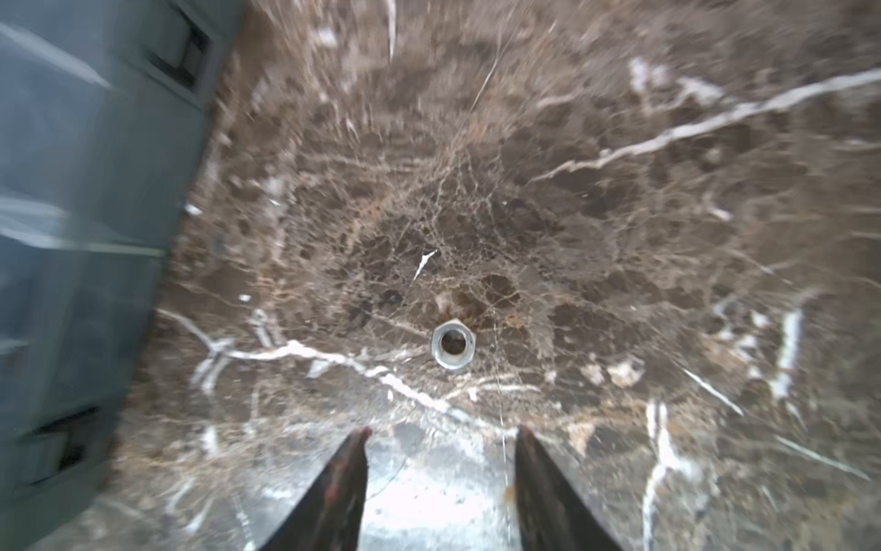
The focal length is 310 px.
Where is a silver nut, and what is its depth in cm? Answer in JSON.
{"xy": [454, 337], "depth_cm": 15.8}
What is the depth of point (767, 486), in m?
0.14
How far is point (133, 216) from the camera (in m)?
0.15
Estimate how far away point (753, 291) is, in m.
0.14
